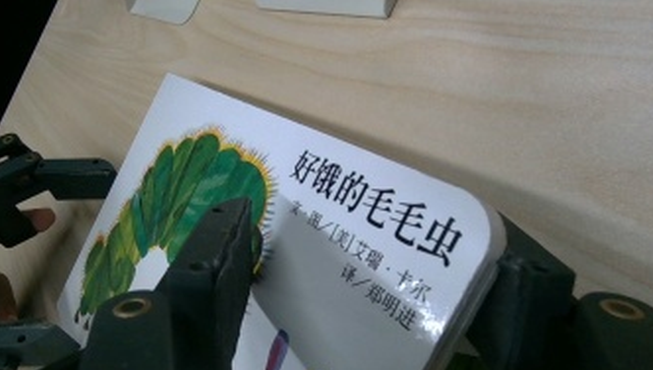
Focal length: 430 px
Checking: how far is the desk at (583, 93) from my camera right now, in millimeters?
Roughly 108 millimeters.
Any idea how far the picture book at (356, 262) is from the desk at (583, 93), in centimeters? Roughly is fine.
approx 7 centimeters
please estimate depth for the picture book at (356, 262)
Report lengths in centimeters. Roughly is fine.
It's 9 centimeters away.
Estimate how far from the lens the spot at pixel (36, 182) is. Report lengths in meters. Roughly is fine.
The depth is 0.21 meters.
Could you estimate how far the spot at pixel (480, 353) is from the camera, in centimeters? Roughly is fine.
Estimated at 8 centimeters.
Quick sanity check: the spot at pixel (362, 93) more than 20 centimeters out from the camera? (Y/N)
N
